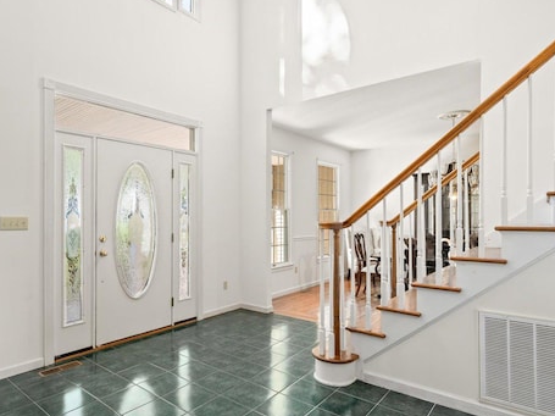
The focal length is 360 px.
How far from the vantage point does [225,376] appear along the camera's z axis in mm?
2885

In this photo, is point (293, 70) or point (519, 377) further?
point (293, 70)

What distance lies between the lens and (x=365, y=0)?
4.13m

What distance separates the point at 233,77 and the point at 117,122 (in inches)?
79.0

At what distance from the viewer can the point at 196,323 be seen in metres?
4.30

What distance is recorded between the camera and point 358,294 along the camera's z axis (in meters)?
5.95

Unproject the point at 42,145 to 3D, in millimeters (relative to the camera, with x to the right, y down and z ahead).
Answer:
(-2066, -544, 2990)

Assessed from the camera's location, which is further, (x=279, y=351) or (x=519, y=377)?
(x=279, y=351)

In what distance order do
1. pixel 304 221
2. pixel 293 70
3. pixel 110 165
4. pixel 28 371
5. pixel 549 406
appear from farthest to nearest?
pixel 304 221
pixel 293 70
pixel 110 165
pixel 28 371
pixel 549 406

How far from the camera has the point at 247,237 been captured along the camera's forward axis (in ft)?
16.6

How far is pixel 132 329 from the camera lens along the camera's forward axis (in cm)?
369

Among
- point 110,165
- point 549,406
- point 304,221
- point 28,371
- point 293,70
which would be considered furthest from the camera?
point 304,221

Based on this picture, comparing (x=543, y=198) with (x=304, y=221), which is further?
(x=304, y=221)

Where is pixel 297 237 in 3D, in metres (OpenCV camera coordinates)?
(0.33, 0.54, 6.62)

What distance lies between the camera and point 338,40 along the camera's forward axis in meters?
4.30

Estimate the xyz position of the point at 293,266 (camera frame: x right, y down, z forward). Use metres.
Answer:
(0.25, 1.04, 6.41)

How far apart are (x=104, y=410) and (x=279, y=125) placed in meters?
4.70

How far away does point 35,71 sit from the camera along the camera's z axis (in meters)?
2.98

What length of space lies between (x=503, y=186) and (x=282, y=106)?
118 inches

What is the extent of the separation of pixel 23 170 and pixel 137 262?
1427 mm

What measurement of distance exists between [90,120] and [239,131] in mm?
2175

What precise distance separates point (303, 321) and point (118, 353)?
7.21ft

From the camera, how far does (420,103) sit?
4.95 m
